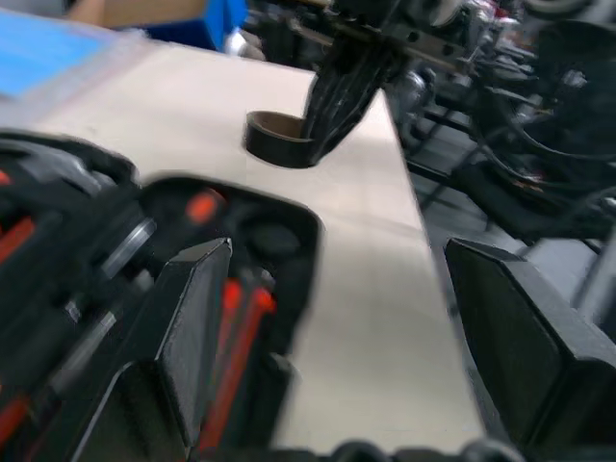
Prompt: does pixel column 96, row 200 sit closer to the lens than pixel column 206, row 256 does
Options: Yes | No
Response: No

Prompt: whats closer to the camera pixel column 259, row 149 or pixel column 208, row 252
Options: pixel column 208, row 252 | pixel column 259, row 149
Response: pixel column 208, row 252

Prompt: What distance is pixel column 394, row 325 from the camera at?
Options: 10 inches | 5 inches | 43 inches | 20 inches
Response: 10 inches

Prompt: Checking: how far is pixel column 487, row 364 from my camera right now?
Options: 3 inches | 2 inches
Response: 3 inches

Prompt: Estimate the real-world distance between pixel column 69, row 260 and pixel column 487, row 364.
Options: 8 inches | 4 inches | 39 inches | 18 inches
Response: 8 inches

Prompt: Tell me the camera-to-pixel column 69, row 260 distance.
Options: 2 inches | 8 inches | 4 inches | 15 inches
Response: 8 inches

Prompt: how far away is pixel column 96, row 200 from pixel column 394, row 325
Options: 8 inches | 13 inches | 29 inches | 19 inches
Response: 8 inches

